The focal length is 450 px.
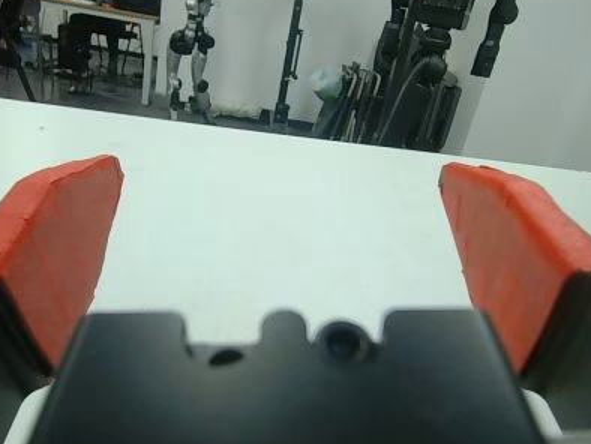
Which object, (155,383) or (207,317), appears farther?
(207,317)

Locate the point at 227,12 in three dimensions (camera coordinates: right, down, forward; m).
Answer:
(-0.471, -1.443, 3.067)

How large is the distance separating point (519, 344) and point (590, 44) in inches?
113.33

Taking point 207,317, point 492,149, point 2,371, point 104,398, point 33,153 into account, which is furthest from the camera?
point 492,149

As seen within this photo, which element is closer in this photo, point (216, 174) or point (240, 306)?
point (240, 306)

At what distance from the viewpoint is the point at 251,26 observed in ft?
10.20

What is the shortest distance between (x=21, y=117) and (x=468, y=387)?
22.92 inches

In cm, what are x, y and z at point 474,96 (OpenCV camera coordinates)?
(96.6, -67.6, 244.6)

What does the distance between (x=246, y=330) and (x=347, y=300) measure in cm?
7.6

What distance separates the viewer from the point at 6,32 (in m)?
2.21

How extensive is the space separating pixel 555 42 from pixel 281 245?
101.99 inches

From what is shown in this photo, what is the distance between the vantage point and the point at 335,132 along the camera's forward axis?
266.2 centimetres

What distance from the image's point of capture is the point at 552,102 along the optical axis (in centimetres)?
247.0

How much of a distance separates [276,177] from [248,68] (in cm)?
295.3

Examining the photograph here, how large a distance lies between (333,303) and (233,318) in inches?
2.65

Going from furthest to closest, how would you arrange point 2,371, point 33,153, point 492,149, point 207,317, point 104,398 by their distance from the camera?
point 492,149
point 33,153
point 207,317
point 2,371
point 104,398

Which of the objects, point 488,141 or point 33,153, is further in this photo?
point 488,141

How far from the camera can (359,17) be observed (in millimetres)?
3150

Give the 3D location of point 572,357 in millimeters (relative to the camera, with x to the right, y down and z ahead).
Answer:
(50, 25, 84)

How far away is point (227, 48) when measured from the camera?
124.42 inches

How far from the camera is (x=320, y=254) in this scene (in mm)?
341

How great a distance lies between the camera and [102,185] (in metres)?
0.12

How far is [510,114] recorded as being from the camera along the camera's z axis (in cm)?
243.8
